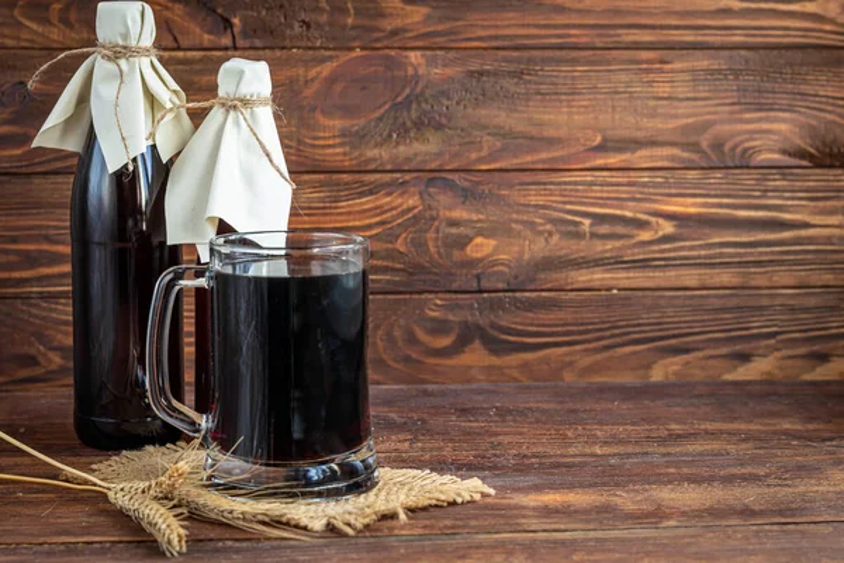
To grasp the glass bottle of dark beer @ column 118, row 297, what opening width is needed?
(A) 4.0cm (B) 6.7cm
B
Let me check the distance from the beige fabric @ column 231, row 165 to the burlap cloth mat @ column 189, row 493.
(A) 20.2cm (B) 12.0cm
A
Please estimate the real-world length of the burlap cloth mat @ column 189, row 493, taking its longest visible dimension.
(A) 23.9cm (B) 41.9cm
A
From this photo, how wide is the beige fabric @ column 231, row 165?
(A) 6.9cm (B) 10.5cm
A
Planning a pinch grasp on the glass beer mug @ column 279, row 363: how wide is it?
(A) 20.5cm (B) 12.2cm
B
